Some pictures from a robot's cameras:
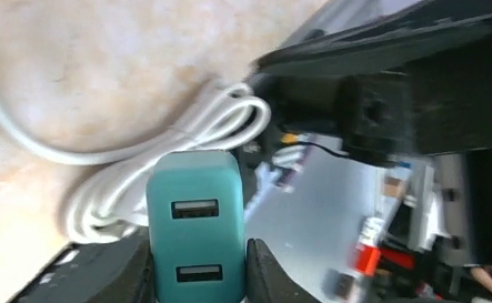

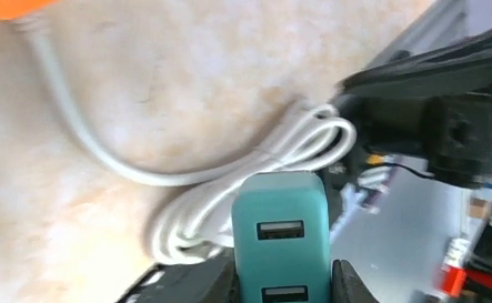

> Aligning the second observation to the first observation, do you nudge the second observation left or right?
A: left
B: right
A
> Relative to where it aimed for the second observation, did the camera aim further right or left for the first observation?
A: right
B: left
A
